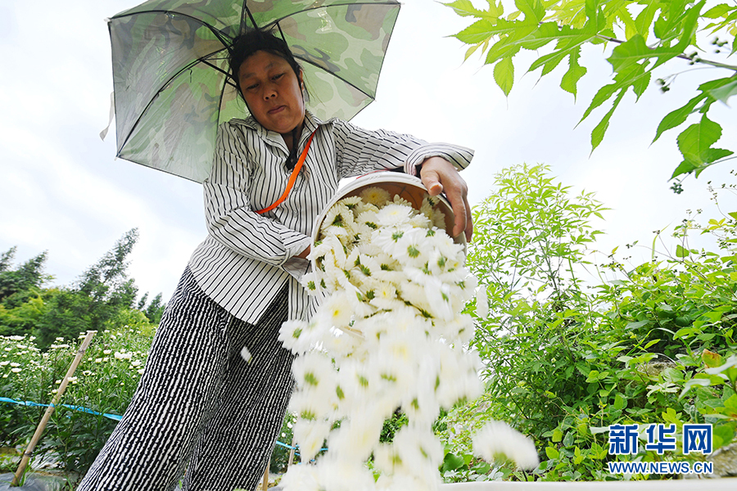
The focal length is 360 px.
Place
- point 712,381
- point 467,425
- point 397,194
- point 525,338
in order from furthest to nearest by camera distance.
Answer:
point 467,425 → point 525,338 → point 397,194 → point 712,381

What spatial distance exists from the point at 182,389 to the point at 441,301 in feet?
2.56

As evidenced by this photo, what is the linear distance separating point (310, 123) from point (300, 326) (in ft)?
2.96

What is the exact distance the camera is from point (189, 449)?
0.99 metres

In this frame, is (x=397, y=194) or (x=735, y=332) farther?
(x=735, y=332)

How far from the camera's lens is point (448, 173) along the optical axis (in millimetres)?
920

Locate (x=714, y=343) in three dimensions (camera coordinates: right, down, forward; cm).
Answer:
(115, 33, 121)

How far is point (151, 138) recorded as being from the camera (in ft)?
4.36

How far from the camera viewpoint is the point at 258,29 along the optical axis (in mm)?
1331

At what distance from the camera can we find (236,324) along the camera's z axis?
115 cm

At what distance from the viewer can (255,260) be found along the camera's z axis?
3.72 feet

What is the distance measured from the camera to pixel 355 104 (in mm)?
1646

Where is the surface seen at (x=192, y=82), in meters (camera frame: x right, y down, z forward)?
(-0.67, -0.62, 1.37)

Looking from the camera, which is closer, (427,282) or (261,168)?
(427,282)

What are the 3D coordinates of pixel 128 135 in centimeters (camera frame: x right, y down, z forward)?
(-83, -38, 126)

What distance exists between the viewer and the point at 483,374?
1.64 meters

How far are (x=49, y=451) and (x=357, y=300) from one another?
4327 mm

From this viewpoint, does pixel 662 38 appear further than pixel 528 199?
No

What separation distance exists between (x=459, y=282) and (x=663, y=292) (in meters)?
1.17

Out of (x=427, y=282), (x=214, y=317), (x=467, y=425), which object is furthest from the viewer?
(x=467, y=425)

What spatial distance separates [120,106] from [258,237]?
697 millimetres

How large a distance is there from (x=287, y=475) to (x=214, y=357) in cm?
63

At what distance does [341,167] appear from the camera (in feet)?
4.66
